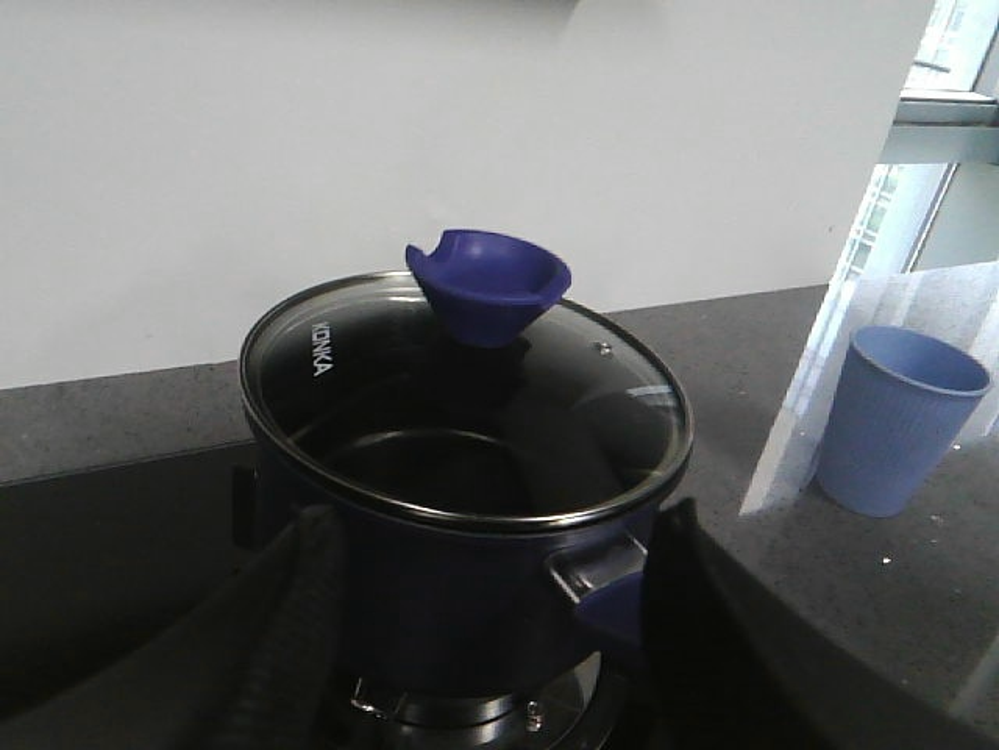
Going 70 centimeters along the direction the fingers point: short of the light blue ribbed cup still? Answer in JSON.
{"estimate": false}
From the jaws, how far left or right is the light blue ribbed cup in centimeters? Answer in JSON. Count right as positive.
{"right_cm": 24.2}
